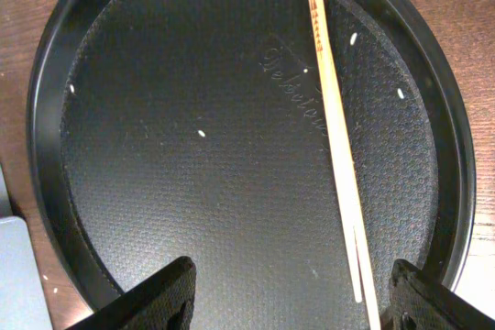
**Question:** Is the chopstick at (343, 164) less than 9 in from the gripper's fingertips?
**Answer:** yes

**Question:** Is the round black tray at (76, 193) less than 5 in from the gripper's fingertips?
**Answer:** no

